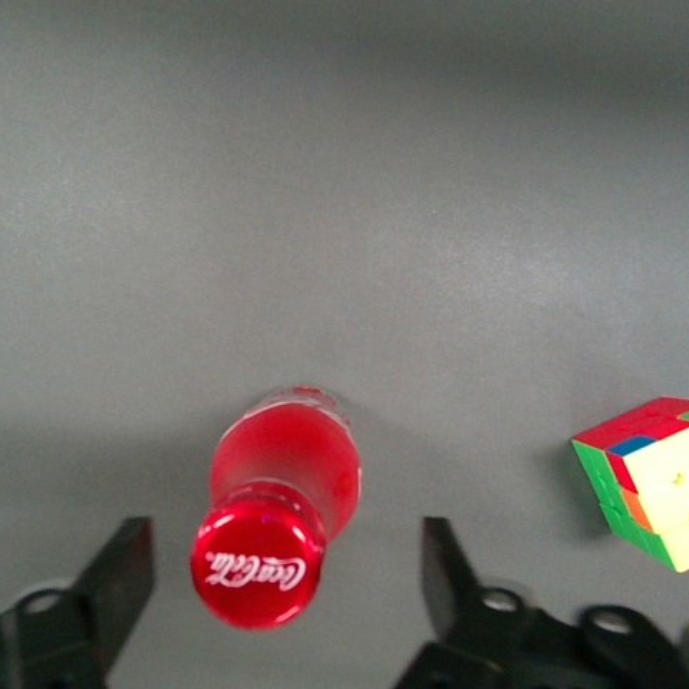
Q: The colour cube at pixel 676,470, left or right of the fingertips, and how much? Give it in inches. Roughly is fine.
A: right 7
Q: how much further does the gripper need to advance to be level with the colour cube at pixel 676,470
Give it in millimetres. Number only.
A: 90
